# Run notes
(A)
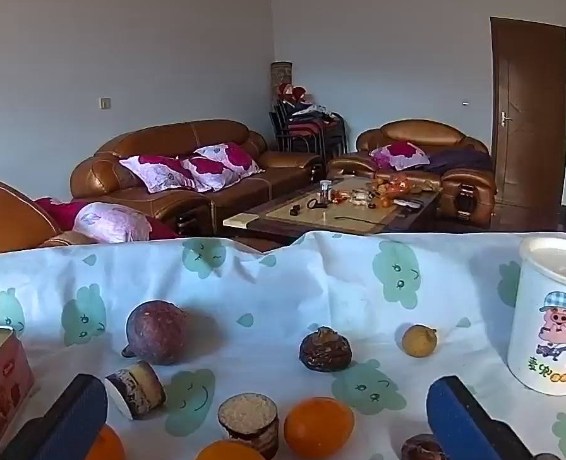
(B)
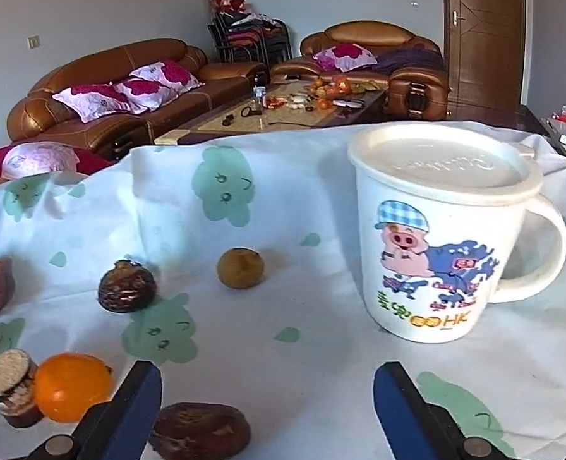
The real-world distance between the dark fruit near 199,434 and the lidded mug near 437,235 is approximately 0.12 metres.
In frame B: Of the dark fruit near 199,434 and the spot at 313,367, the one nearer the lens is the dark fruit near 199,434.
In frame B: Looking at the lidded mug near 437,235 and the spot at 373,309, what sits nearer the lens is the lidded mug near 437,235.
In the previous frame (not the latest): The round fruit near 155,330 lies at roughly 0.26 metres from the camera.
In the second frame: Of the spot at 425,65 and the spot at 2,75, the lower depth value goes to the spot at 2,75.
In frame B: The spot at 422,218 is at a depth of 0.15 metres.
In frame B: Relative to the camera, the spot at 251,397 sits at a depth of 0.17 metres.
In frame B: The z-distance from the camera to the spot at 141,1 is 3.02 metres.
